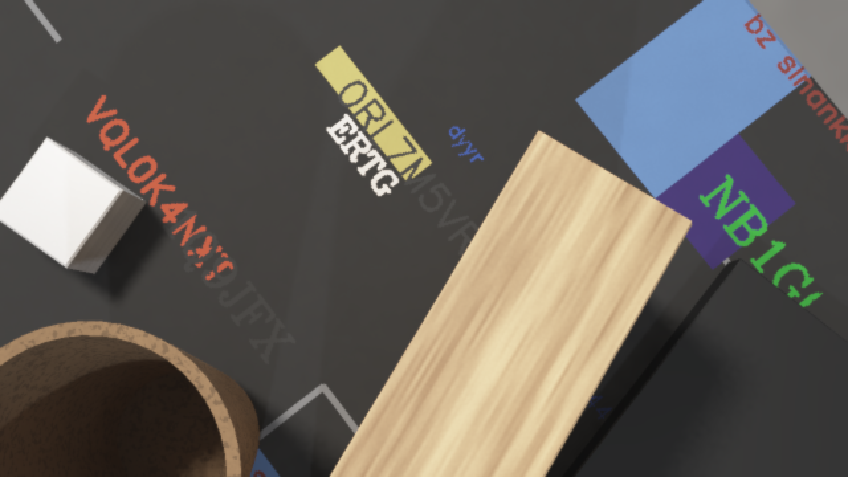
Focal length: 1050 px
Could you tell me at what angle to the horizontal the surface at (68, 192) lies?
0°
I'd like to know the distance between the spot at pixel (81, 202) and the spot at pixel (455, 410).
5.7 inches
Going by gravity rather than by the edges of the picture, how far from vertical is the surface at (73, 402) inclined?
7°
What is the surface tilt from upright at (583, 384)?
90°
